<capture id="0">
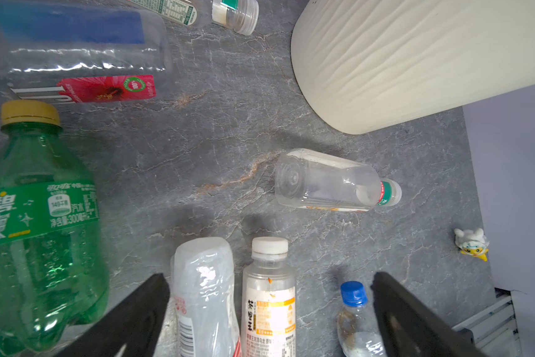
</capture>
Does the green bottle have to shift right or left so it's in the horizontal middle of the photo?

right

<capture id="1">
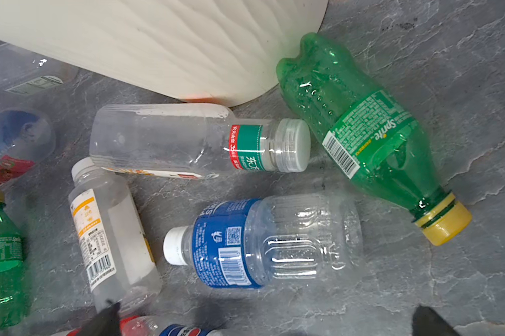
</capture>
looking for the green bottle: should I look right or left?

right

